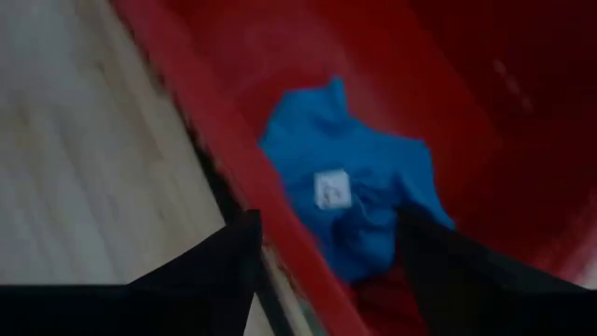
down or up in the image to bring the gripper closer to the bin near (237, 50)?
Up.

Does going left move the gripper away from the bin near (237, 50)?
No.

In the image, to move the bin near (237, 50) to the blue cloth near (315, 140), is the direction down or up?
Down.

